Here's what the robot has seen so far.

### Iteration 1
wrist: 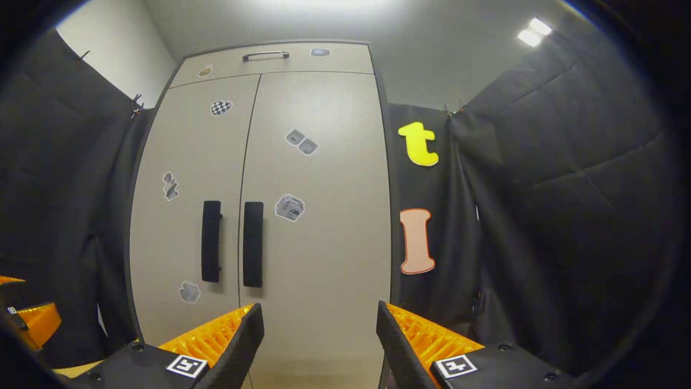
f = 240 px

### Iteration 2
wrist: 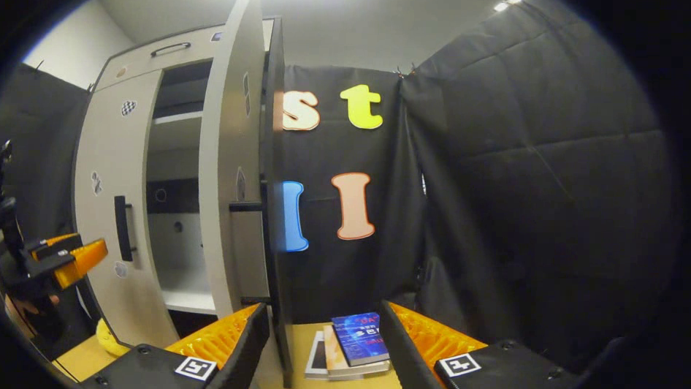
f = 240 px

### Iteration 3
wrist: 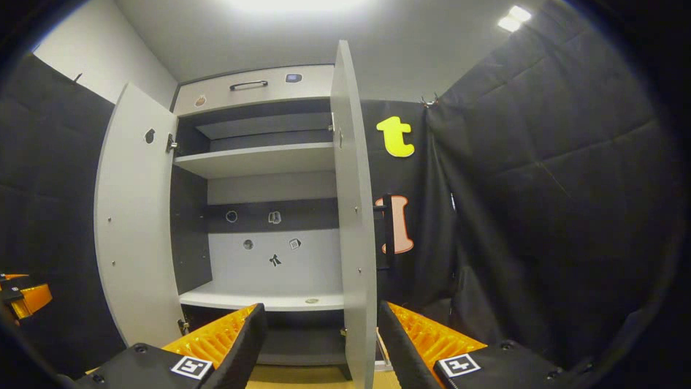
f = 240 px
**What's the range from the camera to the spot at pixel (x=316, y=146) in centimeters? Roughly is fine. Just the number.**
40

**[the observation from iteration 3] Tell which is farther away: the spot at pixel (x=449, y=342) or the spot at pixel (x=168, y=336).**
spot at pixel (x=168, y=336)

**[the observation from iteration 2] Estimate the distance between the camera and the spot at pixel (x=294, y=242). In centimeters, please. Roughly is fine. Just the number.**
33

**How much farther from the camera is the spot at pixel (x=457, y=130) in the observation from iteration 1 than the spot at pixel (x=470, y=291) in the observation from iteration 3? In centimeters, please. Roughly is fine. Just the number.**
74

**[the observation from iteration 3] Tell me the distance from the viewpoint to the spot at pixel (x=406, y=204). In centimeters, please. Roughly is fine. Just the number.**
46

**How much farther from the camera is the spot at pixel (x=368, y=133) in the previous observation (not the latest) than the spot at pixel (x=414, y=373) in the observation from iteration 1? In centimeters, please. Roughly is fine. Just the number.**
31

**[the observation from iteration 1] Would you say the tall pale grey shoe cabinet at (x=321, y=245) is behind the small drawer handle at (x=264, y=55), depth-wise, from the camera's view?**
No.

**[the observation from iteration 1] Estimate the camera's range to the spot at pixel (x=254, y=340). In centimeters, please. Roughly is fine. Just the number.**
11

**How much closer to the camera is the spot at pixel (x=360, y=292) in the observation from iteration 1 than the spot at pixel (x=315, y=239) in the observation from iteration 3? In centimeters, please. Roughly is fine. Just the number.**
19

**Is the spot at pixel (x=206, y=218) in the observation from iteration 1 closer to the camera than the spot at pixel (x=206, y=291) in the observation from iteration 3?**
Yes.

